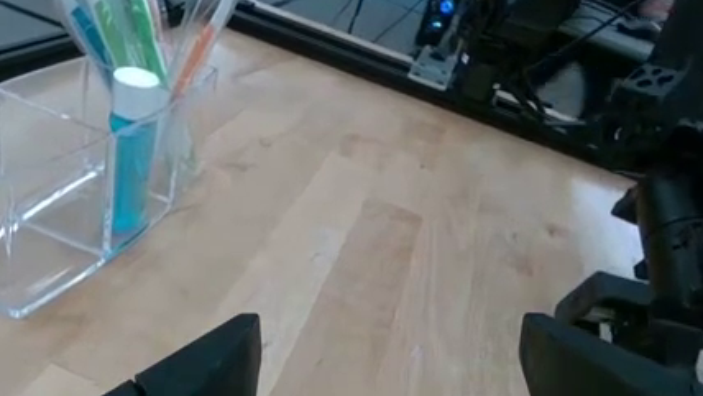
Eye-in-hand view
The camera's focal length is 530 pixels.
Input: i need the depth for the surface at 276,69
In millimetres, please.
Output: 615 mm
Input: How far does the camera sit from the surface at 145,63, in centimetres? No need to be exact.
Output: 31 cm
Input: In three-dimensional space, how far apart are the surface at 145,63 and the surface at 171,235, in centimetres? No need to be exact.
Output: 10 cm
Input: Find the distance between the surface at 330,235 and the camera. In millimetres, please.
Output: 371 mm
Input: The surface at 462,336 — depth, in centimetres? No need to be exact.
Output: 32 cm
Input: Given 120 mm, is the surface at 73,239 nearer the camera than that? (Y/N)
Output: N
